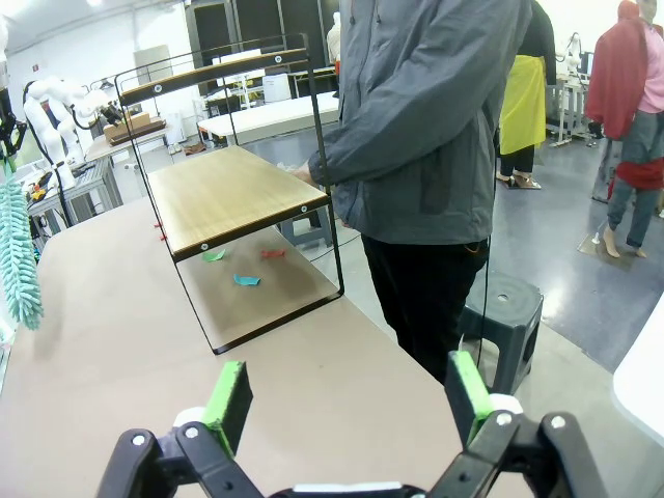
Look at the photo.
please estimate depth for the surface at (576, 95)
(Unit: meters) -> 3.28 meters
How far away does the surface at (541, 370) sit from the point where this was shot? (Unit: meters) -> 1.21 meters
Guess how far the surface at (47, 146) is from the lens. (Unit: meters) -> 1.74 meters
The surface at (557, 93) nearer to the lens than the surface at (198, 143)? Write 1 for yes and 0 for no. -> 1
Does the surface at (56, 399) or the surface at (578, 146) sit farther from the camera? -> The surface at (578, 146)
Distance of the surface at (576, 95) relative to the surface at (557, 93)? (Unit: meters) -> 0.23 meters
